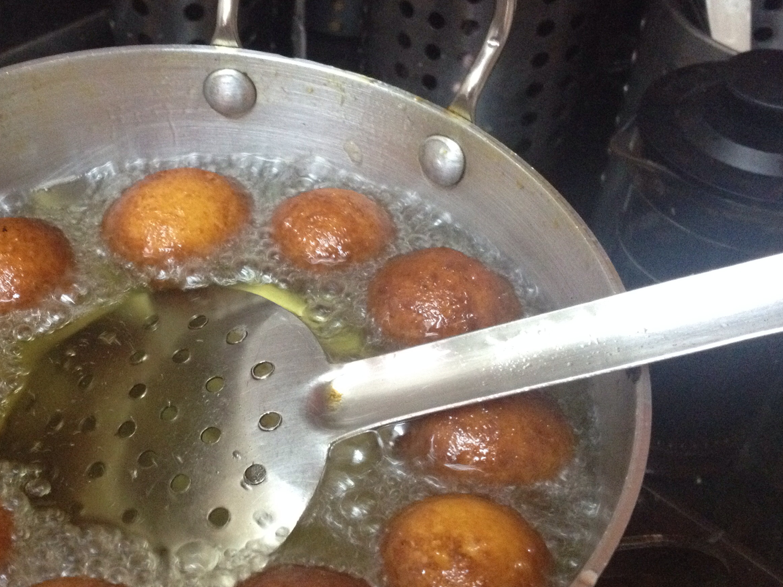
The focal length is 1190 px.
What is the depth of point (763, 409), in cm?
38.0
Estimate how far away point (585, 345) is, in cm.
28.4
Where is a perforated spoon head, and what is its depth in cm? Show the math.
Position in the image: (179, 420)
Edges: (7, 423), (325, 433)
Size in pixels = sqrt((325 - 7)**2 + (433 - 423)**2) = 318 px
Real size ~ 8.5 cm
Depth = focal length * real size / size in pixels = 1190 * 8.5 / 318 = 31.8 cm
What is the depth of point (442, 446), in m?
0.309
